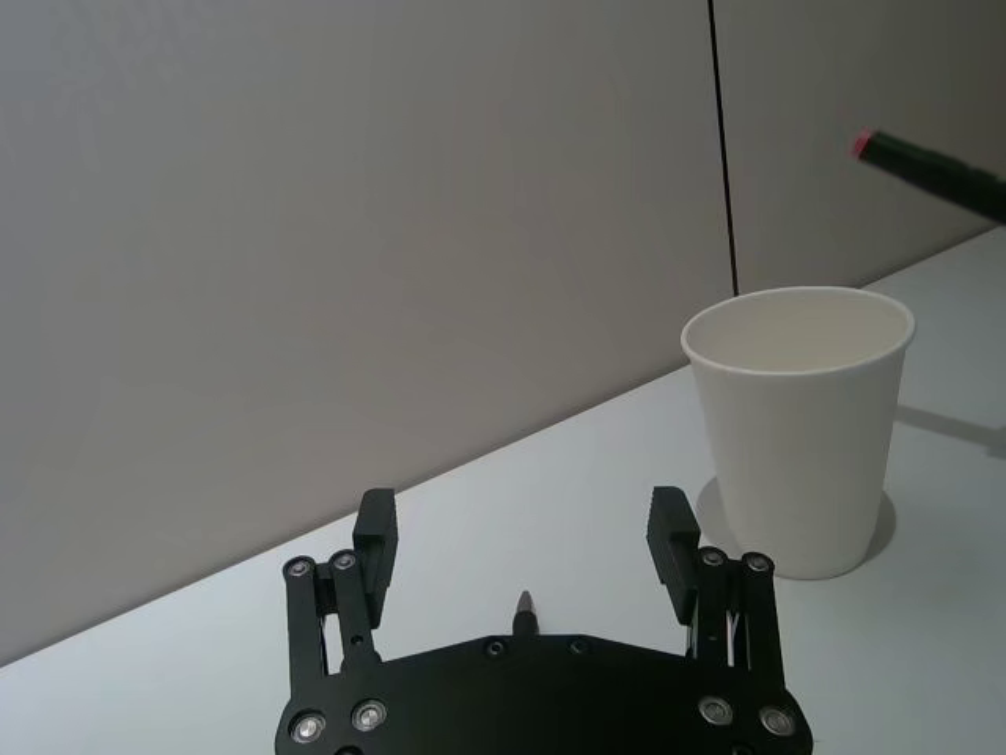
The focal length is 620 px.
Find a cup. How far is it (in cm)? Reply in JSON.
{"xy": [797, 433], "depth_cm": 23.6}
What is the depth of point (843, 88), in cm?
47.1
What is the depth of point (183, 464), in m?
0.371
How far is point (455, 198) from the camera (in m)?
0.384
